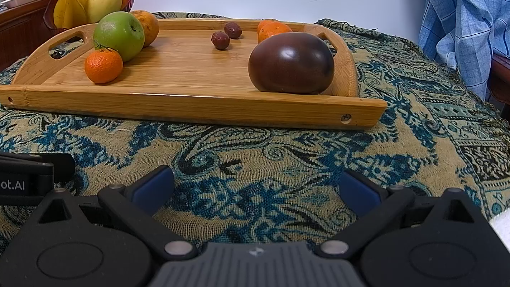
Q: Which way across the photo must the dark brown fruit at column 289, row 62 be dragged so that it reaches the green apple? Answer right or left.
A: left
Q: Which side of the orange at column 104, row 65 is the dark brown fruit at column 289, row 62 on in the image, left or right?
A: right
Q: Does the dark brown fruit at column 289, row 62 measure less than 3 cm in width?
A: No.
